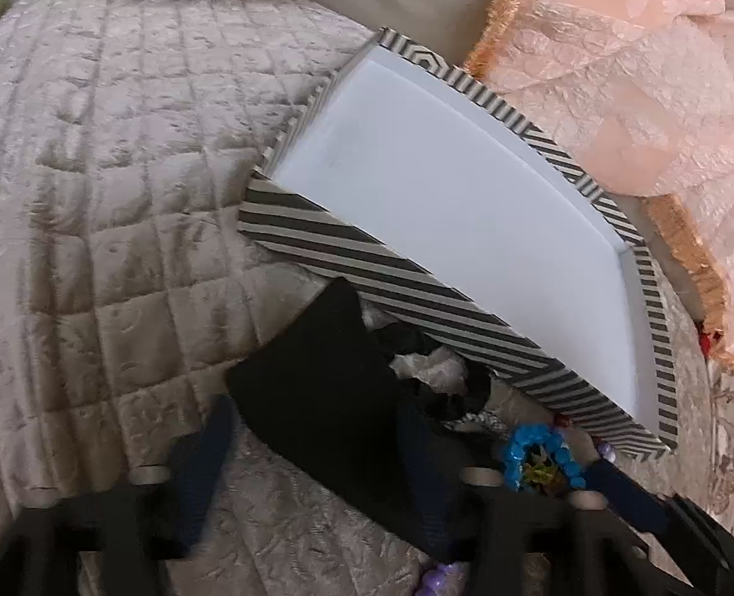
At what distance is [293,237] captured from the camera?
5.49 inches

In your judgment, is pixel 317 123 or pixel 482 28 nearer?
pixel 317 123

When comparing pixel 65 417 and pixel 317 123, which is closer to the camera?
pixel 65 417

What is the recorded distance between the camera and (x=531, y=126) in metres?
0.280

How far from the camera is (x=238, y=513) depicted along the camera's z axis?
0.107 m

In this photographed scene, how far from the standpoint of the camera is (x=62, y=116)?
0.134 metres

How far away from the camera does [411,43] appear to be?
254mm

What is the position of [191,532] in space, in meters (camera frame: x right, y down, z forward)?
(-0.035, 0.050, 0.062)

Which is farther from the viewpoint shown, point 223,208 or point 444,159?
point 444,159

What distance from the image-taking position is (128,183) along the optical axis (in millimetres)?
140

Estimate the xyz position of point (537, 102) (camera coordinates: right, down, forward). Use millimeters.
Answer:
(198, -217, 355)

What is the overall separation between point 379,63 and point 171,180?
0.211 m

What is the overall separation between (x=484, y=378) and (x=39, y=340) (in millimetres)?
191

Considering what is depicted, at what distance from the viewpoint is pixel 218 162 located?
16.8 cm

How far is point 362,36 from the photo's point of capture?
0.315 m

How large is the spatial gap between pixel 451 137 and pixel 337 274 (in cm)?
17.5

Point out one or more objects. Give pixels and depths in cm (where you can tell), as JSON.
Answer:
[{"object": "peach fringed cloth", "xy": [656, 53]}, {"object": "striped tray", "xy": [355, 249], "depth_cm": 13.5}, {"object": "black fabric bow", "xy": [317, 386]}, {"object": "blue bead bracelet", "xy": [540, 457]}]

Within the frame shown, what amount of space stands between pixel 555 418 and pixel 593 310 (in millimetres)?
109
